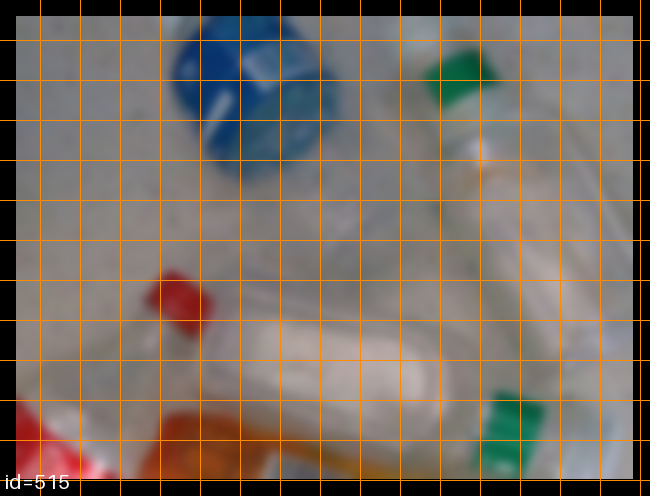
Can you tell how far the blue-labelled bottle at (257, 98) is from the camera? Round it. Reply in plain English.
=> 0.30 meters, roughly.
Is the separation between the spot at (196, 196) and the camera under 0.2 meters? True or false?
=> false
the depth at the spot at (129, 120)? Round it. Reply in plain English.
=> About 0.38 meters.
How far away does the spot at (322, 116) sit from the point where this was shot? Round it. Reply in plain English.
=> Around 0.33 meters.
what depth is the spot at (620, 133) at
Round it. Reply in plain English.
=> 0.34 meters.
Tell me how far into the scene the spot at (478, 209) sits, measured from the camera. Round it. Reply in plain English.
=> Somewhere near 0.29 meters.
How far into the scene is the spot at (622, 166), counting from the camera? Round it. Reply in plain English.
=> Estimated at 0.34 meters.
